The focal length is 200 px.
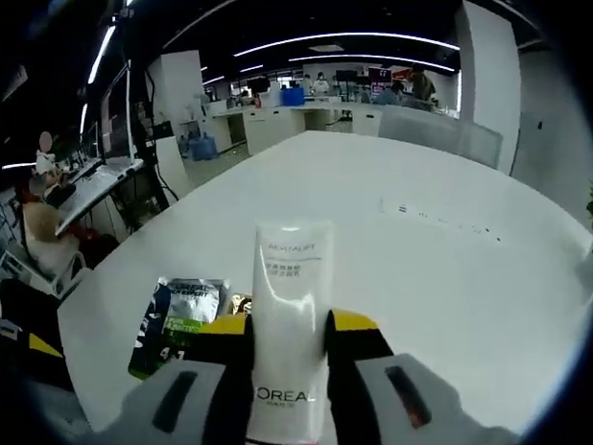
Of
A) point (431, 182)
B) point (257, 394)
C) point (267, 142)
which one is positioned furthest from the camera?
point (267, 142)

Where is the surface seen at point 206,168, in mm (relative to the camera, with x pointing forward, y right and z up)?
(2759, -1351, 823)

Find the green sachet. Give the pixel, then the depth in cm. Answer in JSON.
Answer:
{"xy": [177, 320], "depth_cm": 19.0}

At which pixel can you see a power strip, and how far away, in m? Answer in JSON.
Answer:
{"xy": [438, 218], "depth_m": 0.311}

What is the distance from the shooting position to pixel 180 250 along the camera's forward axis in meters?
0.296

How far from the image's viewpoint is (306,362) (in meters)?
0.089

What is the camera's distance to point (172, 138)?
4.949 feet

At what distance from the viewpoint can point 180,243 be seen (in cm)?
31.1

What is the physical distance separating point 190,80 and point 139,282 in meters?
4.860

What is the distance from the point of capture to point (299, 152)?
0.639 m

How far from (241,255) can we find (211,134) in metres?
3.395

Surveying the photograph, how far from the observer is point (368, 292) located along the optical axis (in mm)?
216

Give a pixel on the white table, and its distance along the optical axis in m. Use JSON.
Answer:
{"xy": [447, 282], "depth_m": 0.204}

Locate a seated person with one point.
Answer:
(44, 215)

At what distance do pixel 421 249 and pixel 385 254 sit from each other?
0.063 metres

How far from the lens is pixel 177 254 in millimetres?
289

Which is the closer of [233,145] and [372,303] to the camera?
[372,303]

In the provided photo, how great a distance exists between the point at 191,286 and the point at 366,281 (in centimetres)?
22.6

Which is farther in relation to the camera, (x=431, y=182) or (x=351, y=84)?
(x=351, y=84)

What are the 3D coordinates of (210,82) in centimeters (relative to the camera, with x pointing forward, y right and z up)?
(417.8, -232.3, 384.0)

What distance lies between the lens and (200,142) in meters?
2.934
